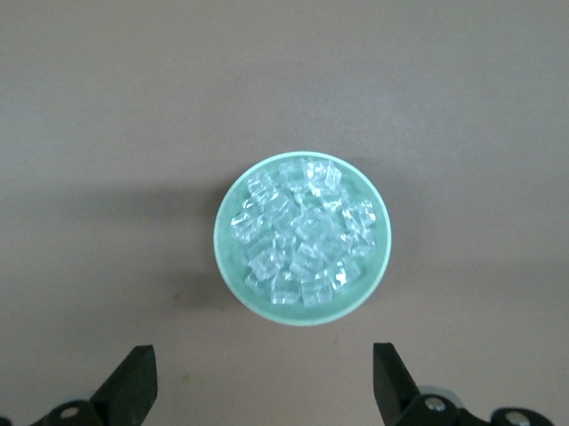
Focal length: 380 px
how far from the pale green bowl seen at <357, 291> are the gripper tips right now
Reply in plain English.
It measures 5.9 inches.
What lateral correction lines the TCP up with the ice seen at <284, 293>? Reply in plain English.
0.3 inches right, approximately.
Project the fingertip-to-ice seen at <284, 293> vector onto the approach axis: how long is it? Reply in plain English.
Estimated 5.6 inches.
